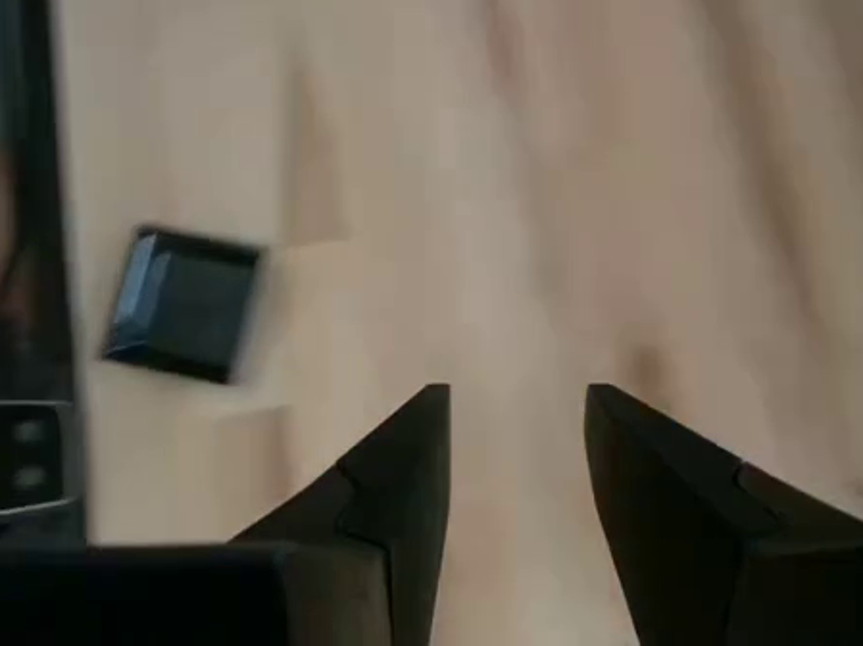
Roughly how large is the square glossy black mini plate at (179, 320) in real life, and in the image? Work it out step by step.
Actual span: about 6.2 cm
Edge pixels: (168, 371), (199, 236)
Span in the image = sqrt((199 - 168)^2 + (371 - 236)^2) = 139 px
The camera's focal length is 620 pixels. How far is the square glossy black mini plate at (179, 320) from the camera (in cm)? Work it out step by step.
Depth = focal length * actual span / span in the image = 620 * 6.2 / 139 = 27.7 cm
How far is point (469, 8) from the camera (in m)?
0.304
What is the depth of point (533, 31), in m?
0.299
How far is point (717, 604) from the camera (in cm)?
6.2
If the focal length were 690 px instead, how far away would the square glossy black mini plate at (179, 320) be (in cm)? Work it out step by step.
Depth = focal length * actual span / span in the image = 690 * 6.2 / 139 = 30.8 cm
